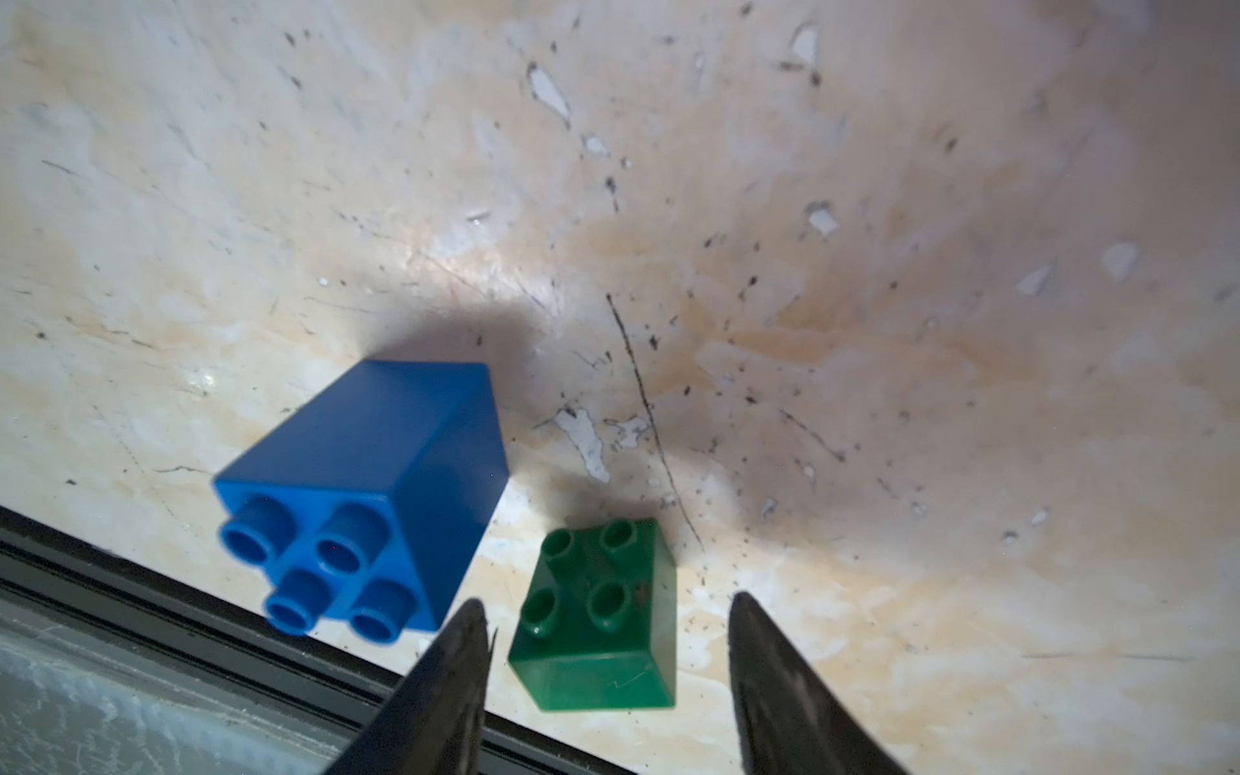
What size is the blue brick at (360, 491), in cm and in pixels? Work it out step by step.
True size: about 5.1 cm
Opposite edges: (356, 631), (365, 361)
Apparent size = sqrt((365 - 356)^2 + (631 - 361)^2) = 270 px
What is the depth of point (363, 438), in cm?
7.5
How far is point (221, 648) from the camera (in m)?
0.17
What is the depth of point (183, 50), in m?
0.08
